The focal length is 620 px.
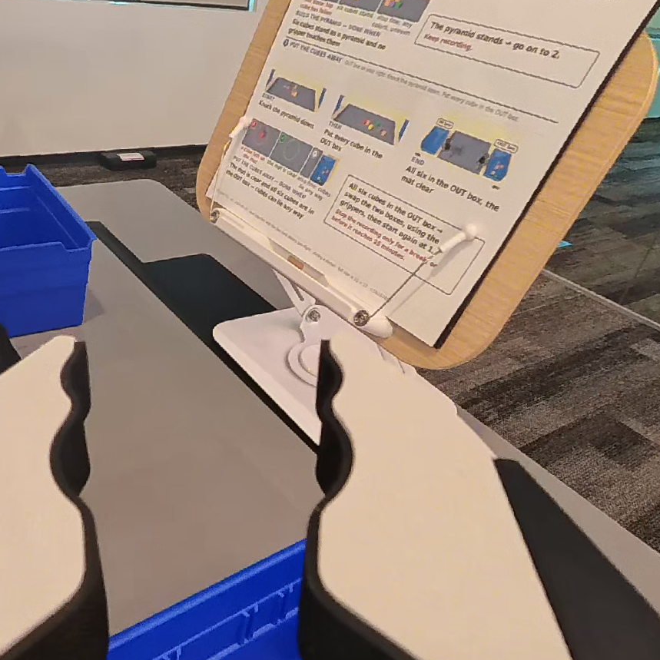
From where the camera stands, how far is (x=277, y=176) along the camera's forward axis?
54.1 cm

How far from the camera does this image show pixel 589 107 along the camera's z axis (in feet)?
1.328

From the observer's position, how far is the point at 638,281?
10.498 ft

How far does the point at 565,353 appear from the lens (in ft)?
7.861

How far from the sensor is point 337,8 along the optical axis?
526 millimetres

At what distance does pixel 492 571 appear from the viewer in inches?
3.09

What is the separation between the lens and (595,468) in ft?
6.052
